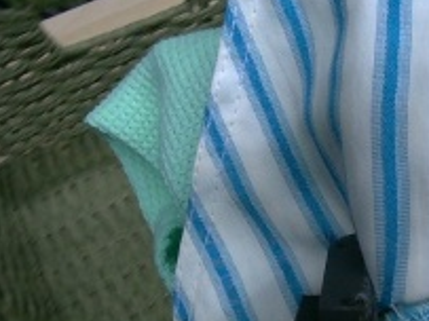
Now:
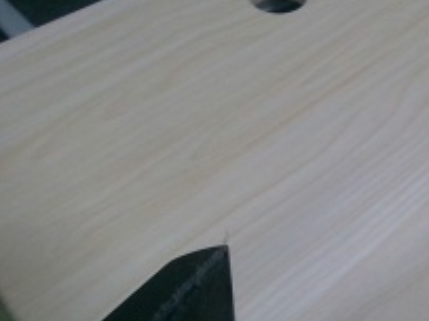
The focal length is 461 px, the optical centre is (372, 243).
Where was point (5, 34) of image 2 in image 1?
out of view
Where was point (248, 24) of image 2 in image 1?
out of view
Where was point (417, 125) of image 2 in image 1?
out of view
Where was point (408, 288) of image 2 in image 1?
out of view
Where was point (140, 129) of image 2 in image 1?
out of view
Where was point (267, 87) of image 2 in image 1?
out of view
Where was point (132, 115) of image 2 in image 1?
out of view
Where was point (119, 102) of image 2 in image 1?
out of view
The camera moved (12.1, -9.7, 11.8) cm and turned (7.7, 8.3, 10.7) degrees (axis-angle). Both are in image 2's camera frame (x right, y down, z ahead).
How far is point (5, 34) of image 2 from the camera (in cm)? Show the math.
Match in image 1: out of view, so can't triangulate
Estimated depth ≈ 122.8 cm
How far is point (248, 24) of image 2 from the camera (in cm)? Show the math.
Match in image 1: out of view, so can't triangulate
Estimated depth ≈ 37.0 cm
